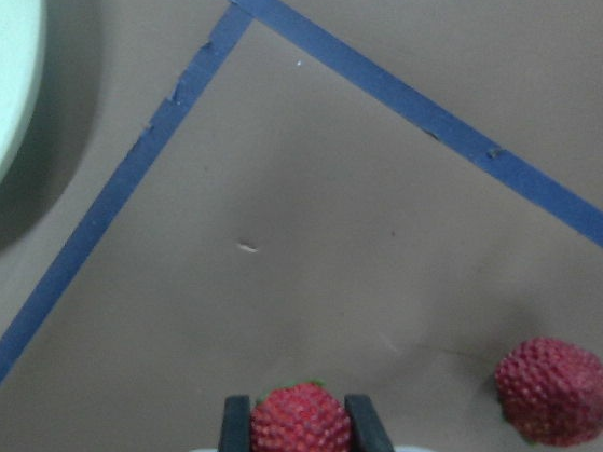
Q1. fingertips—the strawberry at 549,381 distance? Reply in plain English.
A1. The distance separating the strawberry at 549,381 from the fingertips is 3.0 inches.

